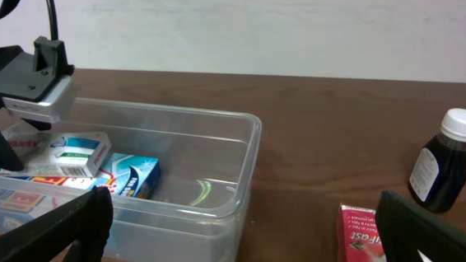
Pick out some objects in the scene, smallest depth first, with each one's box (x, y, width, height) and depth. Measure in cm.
1. red box: [338, 204, 48, 58], 22.8 cm
2. blue box: [23, 153, 138, 46], 29.7 cm

